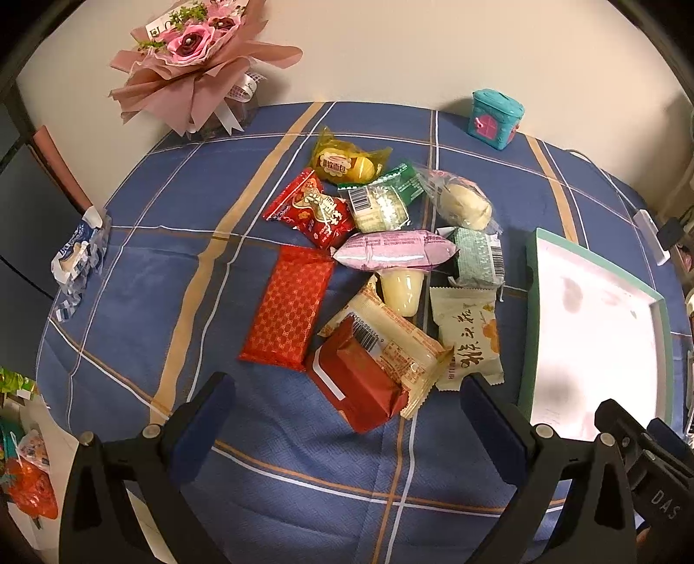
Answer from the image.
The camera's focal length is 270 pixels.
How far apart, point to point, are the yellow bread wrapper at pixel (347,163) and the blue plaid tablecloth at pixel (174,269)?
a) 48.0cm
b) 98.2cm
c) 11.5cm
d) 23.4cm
d
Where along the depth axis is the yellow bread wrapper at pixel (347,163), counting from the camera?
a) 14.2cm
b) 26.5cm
b
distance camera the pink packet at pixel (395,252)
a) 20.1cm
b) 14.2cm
a
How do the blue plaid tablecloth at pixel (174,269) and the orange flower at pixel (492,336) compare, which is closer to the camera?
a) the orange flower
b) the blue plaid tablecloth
a
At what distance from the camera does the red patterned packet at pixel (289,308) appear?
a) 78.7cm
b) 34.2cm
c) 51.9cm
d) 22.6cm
d
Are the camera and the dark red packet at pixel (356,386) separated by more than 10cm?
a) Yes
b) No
a
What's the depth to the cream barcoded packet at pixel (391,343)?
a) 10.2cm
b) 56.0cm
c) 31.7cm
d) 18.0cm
d
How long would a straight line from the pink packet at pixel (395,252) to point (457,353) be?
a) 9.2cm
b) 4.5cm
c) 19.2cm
a
